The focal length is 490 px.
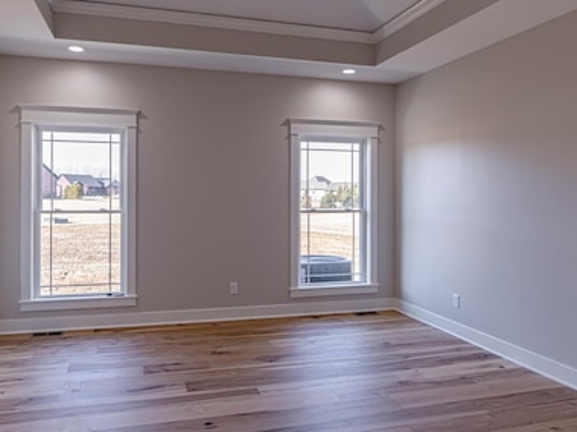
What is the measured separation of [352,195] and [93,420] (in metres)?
3.72

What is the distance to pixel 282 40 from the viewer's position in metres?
4.64

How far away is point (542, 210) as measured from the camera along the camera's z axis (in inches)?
151

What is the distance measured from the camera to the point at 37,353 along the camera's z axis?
13.7ft

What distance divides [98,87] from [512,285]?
421cm

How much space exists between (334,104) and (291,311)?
236 centimetres

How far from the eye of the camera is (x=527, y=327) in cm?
404

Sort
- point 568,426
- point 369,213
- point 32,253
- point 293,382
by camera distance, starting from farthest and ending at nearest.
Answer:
point 369,213
point 32,253
point 293,382
point 568,426

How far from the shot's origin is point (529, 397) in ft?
11.4

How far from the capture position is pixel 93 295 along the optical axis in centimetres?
496

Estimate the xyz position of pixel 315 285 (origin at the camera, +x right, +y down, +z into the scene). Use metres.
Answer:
(0.31, 0.77, 5.66)

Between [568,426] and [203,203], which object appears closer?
[568,426]

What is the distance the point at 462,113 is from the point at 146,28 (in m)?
3.03

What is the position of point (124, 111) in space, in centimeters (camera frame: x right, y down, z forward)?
(-164, -104, 483)

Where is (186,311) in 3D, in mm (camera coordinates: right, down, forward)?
(-1056, 974, 5166)

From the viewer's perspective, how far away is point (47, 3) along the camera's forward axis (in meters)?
3.77

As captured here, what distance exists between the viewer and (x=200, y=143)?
16.8 ft

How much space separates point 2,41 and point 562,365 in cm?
521

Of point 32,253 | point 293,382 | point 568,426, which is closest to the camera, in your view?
point 568,426

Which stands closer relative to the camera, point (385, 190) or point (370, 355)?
point (370, 355)

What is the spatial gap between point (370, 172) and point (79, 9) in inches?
136

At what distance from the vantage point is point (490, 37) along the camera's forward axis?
405 centimetres
